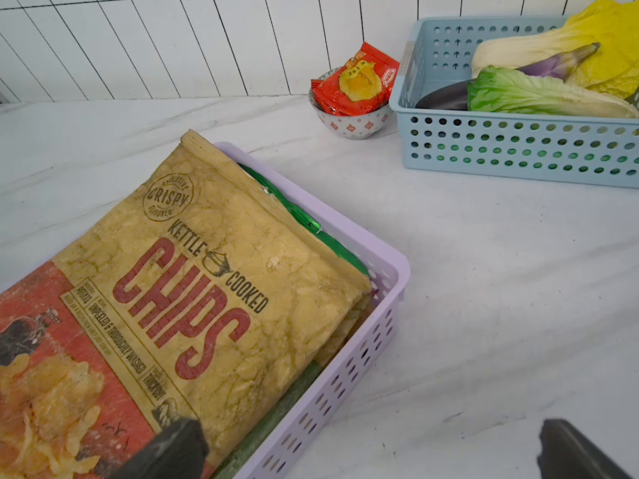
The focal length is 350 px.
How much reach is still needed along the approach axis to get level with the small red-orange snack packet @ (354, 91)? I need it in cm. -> 41.5 centimeters
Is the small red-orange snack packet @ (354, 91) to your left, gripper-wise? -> yes
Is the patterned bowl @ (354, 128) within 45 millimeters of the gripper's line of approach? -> yes
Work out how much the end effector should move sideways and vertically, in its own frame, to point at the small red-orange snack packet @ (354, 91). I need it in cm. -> left 2.4 centimeters and up 4.3 centimeters
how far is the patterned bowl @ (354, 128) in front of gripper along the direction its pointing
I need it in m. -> 0.379 meters
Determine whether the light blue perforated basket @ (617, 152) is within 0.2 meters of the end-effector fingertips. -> no
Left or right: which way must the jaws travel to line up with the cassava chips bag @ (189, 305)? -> left
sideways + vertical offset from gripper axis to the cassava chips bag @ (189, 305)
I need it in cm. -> left 13.3 centimeters and down 6.9 centimeters
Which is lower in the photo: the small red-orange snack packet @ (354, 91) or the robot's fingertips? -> the robot's fingertips
